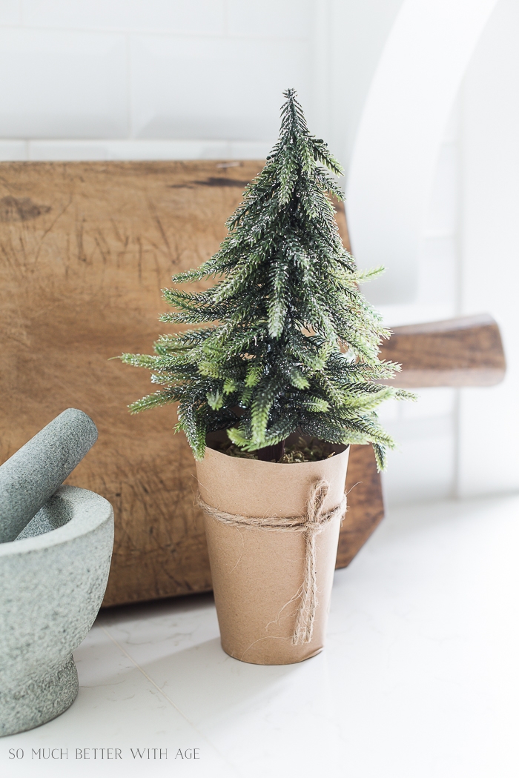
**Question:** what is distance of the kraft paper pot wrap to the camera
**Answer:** The camera is 61.5 cm from the kraft paper pot wrap.

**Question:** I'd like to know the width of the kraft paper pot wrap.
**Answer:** Close to 7.9 cm.

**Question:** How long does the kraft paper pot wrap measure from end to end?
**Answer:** Maybe 12.5 cm.

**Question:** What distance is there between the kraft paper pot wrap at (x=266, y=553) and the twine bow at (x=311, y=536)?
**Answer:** It's about 2.9 cm.

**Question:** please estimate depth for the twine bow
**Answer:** It's roughly 61.4 cm from the lens.

